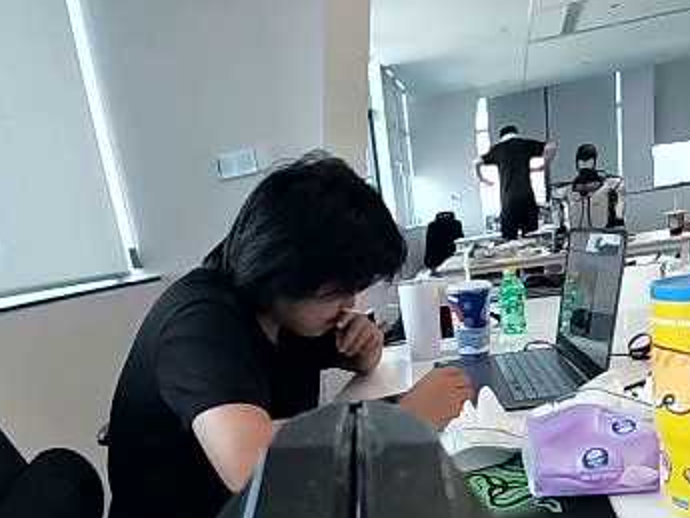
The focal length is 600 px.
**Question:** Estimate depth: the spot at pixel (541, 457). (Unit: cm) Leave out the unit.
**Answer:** 56.9

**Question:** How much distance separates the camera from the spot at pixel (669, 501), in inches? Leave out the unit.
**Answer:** 20.2

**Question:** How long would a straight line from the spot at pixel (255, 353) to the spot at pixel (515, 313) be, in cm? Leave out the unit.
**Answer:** 71.8

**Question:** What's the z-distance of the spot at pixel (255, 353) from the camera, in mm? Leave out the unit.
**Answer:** 869

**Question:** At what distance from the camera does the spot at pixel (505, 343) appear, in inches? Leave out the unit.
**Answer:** 50.3

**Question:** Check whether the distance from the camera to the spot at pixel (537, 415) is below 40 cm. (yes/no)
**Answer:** No.

